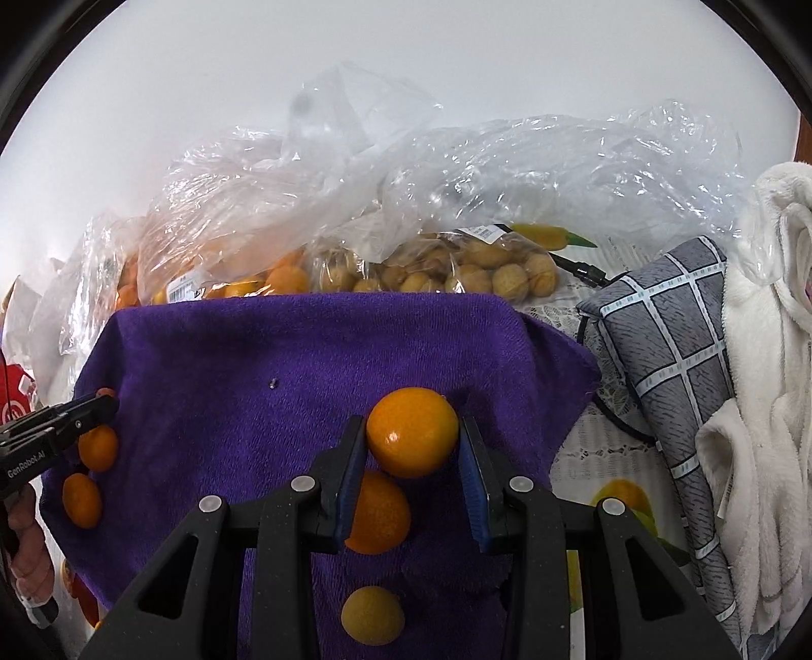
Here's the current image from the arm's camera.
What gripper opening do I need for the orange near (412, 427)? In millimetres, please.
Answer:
32 millimetres
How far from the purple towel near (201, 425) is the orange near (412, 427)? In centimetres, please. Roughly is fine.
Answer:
14 centimetres
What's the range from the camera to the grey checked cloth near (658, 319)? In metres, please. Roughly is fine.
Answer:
0.12 metres
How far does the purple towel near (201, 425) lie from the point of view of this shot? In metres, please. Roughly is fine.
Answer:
0.15 metres
